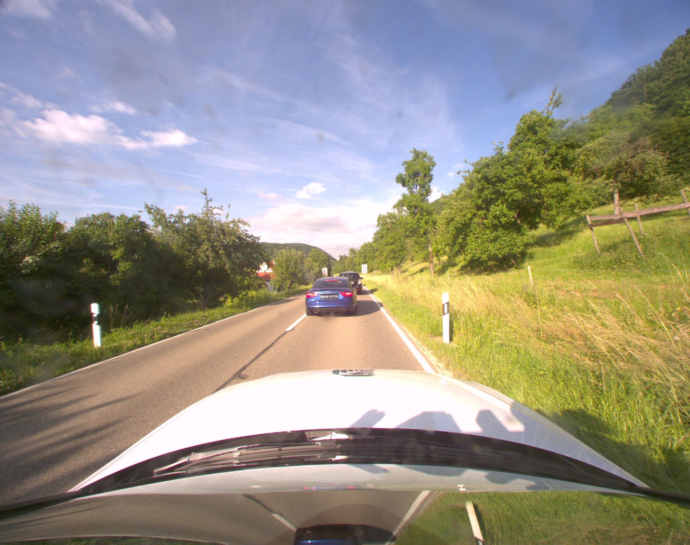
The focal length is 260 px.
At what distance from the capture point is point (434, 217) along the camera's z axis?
1842 cm

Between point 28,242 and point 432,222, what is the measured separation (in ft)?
62.8

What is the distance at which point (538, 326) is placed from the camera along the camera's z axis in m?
4.41

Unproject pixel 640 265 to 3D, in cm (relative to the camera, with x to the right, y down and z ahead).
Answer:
(856, -15, 759)

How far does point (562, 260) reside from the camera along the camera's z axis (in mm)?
12166

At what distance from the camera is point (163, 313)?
986 centimetres

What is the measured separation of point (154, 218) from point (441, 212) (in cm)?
1624

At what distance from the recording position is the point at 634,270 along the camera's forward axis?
24.7ft

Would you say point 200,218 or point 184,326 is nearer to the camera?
point 184,326

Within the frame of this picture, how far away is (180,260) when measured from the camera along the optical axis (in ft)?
40.2

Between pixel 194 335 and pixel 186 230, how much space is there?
1099 cm

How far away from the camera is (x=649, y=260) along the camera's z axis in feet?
24.1

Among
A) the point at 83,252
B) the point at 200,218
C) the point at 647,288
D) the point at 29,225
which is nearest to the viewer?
the point at 647,288

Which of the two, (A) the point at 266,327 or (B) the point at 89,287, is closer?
(A) the point at 266,327

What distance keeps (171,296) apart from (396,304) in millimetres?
9052

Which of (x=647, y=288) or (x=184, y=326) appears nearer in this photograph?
(x=647, y=288)

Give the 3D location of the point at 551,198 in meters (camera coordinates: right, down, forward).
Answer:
(10.32, -3.67, 13.24)

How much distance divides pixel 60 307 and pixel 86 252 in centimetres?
258

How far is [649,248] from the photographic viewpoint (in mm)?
7839

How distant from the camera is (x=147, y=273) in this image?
944cm

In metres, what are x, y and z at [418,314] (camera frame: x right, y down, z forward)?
(2.04, 1.29, 7.71)

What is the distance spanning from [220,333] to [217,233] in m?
11.4

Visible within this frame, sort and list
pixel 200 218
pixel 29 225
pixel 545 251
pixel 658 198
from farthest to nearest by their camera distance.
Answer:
pixel 658 198
pixel 200 218
pixel 545 251
pixel 29 225
